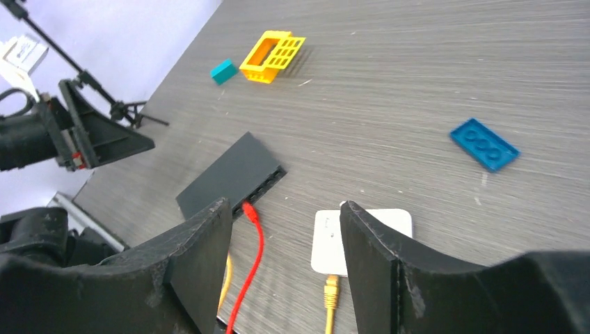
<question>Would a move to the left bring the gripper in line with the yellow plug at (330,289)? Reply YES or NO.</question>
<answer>NO.</answer>
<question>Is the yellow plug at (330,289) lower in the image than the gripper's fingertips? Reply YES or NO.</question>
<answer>YES.</answer>
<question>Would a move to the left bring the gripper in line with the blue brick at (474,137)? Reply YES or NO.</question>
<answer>NO.</answer>
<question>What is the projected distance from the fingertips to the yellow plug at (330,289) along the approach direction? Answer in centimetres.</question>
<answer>2.3 cm.</answer>
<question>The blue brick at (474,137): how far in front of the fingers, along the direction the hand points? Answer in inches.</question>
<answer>6.0 in.</answer>
